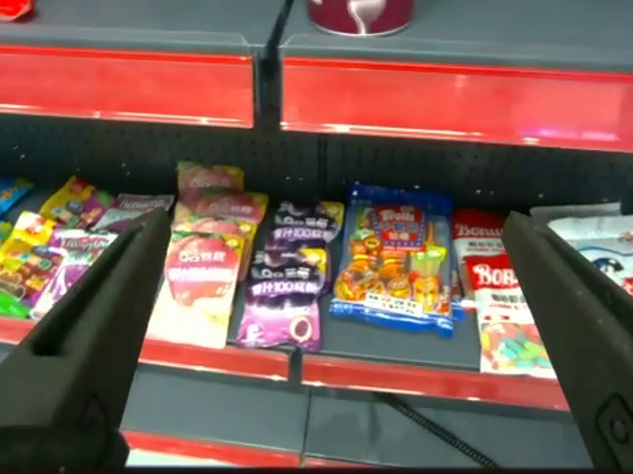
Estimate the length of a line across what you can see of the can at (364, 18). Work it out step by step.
Physical size ≈ 5.8 cm
Endpoints: (310, 18), (410, 18)
Size in pixels = 410 - 310 = 100 px
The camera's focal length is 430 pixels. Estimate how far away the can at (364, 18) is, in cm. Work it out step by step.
Depth = focal length * physical size / size in pixels = 430 * 5.8 / 100 = 24.9 cm
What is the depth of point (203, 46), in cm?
24.0
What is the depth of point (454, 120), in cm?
23.7
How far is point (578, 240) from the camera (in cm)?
59.2
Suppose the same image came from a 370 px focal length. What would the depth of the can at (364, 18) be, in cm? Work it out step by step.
Depth = focal length * physical size / size in pixels = 370 * 5.8 / 100 = 21.5 cm
